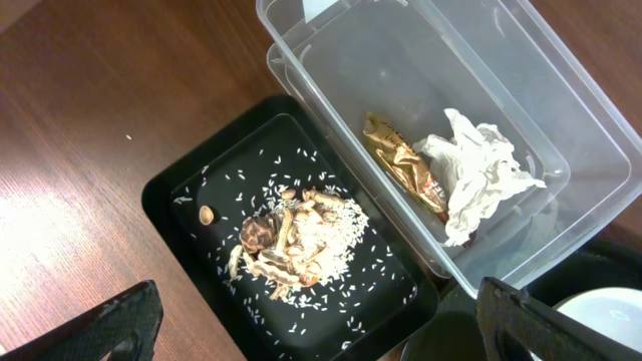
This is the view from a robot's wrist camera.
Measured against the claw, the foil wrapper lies right.
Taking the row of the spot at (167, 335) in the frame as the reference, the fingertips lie above it.
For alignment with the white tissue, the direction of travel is right.
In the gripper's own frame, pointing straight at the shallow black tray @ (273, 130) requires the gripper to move down.
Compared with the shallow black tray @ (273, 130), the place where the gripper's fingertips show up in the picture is lower.
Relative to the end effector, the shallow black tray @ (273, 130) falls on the left.
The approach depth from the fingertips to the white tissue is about 217 mm.
